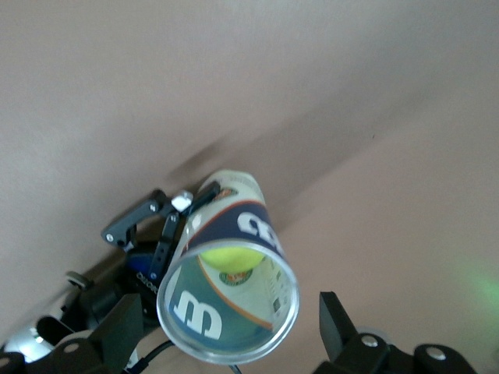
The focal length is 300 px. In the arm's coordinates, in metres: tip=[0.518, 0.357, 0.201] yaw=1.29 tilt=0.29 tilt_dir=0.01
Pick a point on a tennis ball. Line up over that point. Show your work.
Tennis ball: pixel (231, 257)
Going straight down, the gripper lands at: (229, 250)
Gap right in the image ~ 0.001 m
Gap up in the image ~ -0.006 m
Image right, in the arm's axes = (cos(yaw), sin(yaw)) = (cos(1.29), sin(1.29)) = (0.277, 0.961)
Image up, in the arm's axes = (-sin(yaw), cos(yaw)) = (-0.961, 0.277)
Move = gap right * image right + gap up * image up = 0.001 * (0.277, 0.961) + (-0.006) * (-0.961, 0.277) = (0.006, -0.001) m
Goal = tip + move = (0.518, 0.357) + (0.006, -0.001) = (0.524, 0.356) m
Length of the move = sqrt(0.006**2 + (-0.001)**2) = 0.006 m
Lined up before the move (within 0.02 m)? 0.006 < 0.02, so yes
